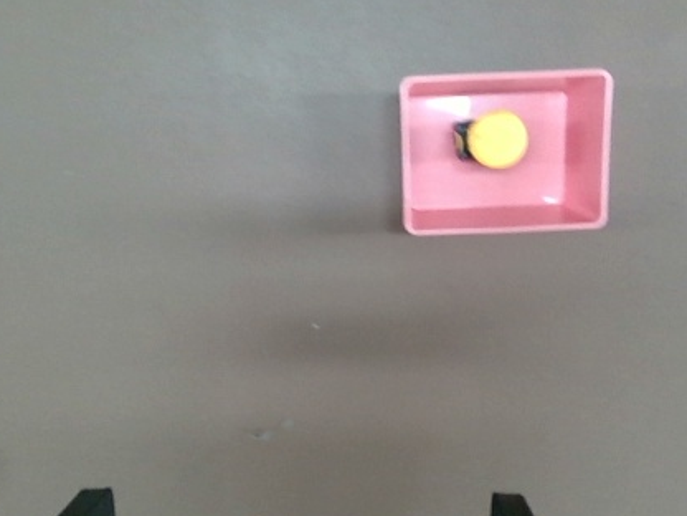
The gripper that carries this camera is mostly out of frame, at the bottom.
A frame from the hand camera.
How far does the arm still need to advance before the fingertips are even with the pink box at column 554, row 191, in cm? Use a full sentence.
Ignoring sideways offset, the pink box at column 554, row 191 is ahead of the fingertips along the tool axis by 37.0 cm.
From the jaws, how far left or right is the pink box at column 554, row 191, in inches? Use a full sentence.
The arm's lateral step to align the jaws with the pink box at column 554, row 191 is 7.1 in to the right.
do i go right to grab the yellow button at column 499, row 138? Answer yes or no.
yes
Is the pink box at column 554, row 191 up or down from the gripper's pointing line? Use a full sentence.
For pointing at the pink box at column 554, row 191, the required vertical shift in gripper coordinates is up.
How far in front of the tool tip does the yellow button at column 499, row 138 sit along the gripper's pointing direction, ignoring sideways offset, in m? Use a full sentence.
The forward distance from the fingertips along the gripper's axis to the yellow button at column 499, row 138 is 0.289 m.
